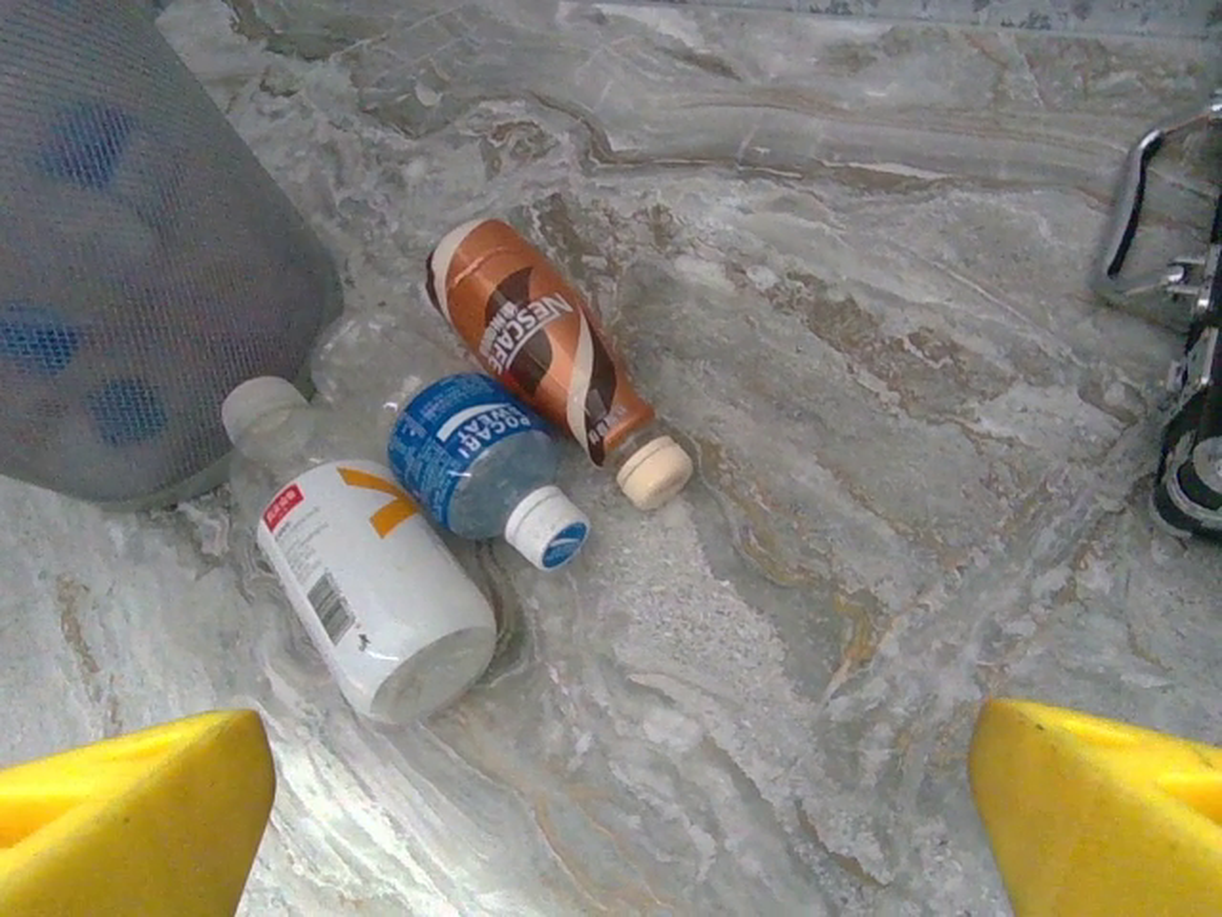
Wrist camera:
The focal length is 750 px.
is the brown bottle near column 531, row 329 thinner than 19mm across No
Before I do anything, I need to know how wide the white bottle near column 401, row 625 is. Around 61mm
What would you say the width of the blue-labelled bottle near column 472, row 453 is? Around 62mm
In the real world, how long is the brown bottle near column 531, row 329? Around 165mm
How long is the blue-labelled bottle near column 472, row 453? Around 99mm
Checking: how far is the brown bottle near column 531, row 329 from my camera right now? Around 335mm
